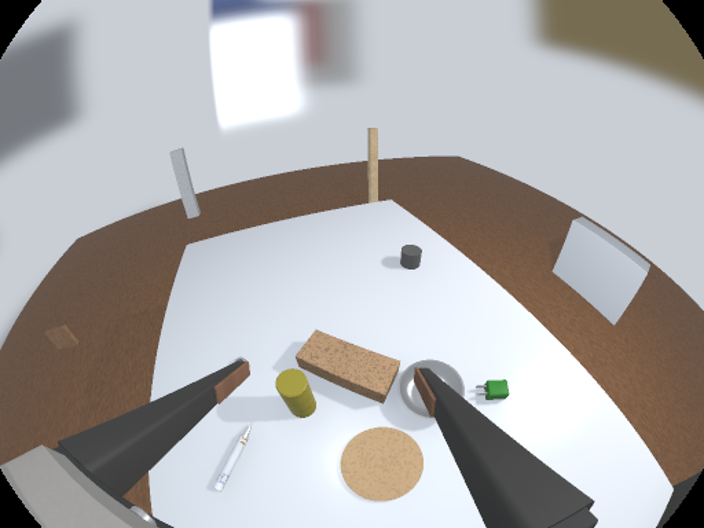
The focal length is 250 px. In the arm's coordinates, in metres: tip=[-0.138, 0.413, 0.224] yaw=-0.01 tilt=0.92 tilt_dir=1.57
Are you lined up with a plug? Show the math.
Plug: at (494, 389)
Going straight down, the gripper lands at: (347, 452)
Error right in the picture ≈ 0.207 m
Error up in the picture ≈ 0.066 m
Picture right, in the arm's axes = (cos(yaw), sin(yaw)) = (cos(-0.01), sin(-0.01)) = (1.000, -0.010)
Picture up, in the arm's axes = (-sin(yaw), cos(yaw)) = (0.010, 1.000)
Move = error right × picture right + error up × picture up = 0.207 × (1.000, -0.010) + 0.066 × (0.010, 1.000) = (0.208, 0.064) m
Target = tip + move = (-0.138, 0.413) + (0.208, 0.064) = (0.070, 0.477) m
Length of the move = √(0.208² + 0.064²) = 0.218 m
Lined up (within 0.02 m)? 0.218 ≥ 0.02, so no
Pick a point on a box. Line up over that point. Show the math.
Box: at (348, 366)
Going straight down, the gripper lands at: (347, 452)
Error right in the picture ≈ -0.001 m
Error up in the picture ≈ 0.116 m
Picture right, in the arm's axes = (cos(yaw), sin(yaw)) = (cos(-0.01), sin(-0.01)) = (1.000, -0.010)
Picture up, in the arm's axes = (-sin(yaw), cos(yaw)) = (0.010, 1.000)
Move = error right × picture right + error up × picture up = -0.001 × (1.000, -0.010) + 0.116 × (0.010, 1.000) = (0.000, 0.116) m
Target = tip + move = (-0.138, 0.413) + (0.000, 0.116) = (-0.138, 0.529) m
Length of the move = √(0.000² + 0.116²) = 0.116 m
Lined up to begin with (within 0.02 m)? 0.116 ≥ 0.02, so no
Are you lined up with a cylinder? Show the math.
Cylinder: at (296, 392)
Going straight down, the gripper lands at: (347, 452)
Error right in the picture ≈ -0.057 m
Error up in the picture ≈ 0.052 m
Picture right, in the arm's axes = (cos(yaw), sin(yaw)) = (cos(-0.01), sin(-0.01)) = (1.000, -0.010)
Picture up, in the arm's axes = (-sin(yaw), cos(yaw)) = (0.010, 1.000)
Move = error right × picture right + error up × picture up = -0.057 × (1.000, -0.010) + 0.052 × (0.010, 1.000) = (-0.056, 0.053) m
Target = tip + move = (-0.138, 0.413) + (-0.056, 0.053) = (-0.194, 0.466) m
Length of the move = √((-0.056)² + 0.053²) = 0.077 m
Lined up (within 0.02 m)? 0.077 ≥ 0.02, so no
